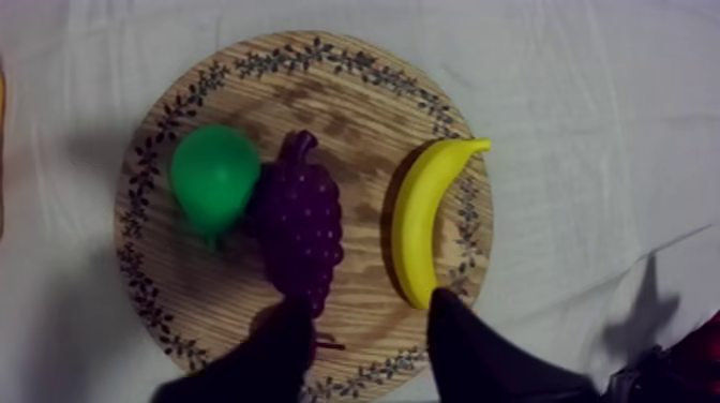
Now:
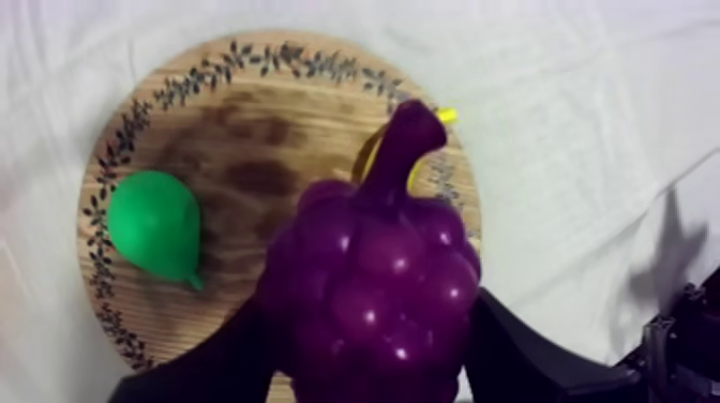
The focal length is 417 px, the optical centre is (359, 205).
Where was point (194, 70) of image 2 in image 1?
[277, 51]
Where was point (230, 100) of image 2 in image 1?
[302, 86]
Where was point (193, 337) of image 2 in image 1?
[208, 295]
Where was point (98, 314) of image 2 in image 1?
[119, 252]
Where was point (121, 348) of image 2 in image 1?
[133, 291]
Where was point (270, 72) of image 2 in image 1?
[343, 71]
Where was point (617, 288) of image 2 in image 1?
[593, 335]
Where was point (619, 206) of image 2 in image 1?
[606, 260]
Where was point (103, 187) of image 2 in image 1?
[162, 131]
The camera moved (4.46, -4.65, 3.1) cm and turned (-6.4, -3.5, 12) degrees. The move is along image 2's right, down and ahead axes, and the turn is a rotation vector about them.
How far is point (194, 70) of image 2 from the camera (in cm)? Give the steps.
In image 1: (277, 51)
Lens distortion: too large to triangulate
Estimated depth ≈ 27.6 cm
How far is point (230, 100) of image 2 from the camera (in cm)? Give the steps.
In image 1: (302, 86)
Lens distortion: too large to triangulate
Estimated depth ≈ 28.7 cm
